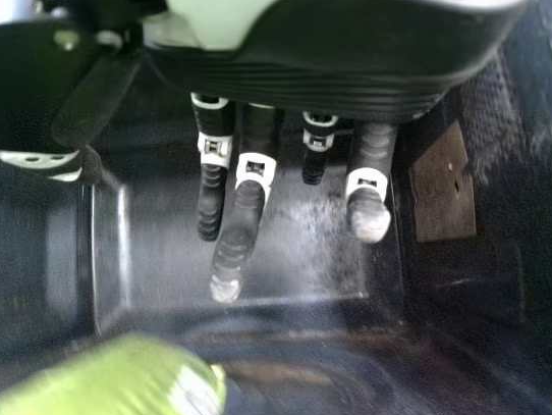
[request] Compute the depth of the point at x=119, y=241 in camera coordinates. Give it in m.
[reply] The depth is 0.386 m.
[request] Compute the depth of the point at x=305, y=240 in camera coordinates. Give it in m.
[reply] The depth is 0.373 m.
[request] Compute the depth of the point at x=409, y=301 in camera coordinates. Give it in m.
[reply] The depth is 0.311 m.
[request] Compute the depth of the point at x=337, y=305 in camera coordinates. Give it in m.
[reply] The depth is 0.360 m.
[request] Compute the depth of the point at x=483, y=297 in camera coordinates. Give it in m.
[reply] The depth is 0.154 m.
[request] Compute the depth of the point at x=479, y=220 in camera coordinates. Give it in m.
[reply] The depth is 0.154 m.
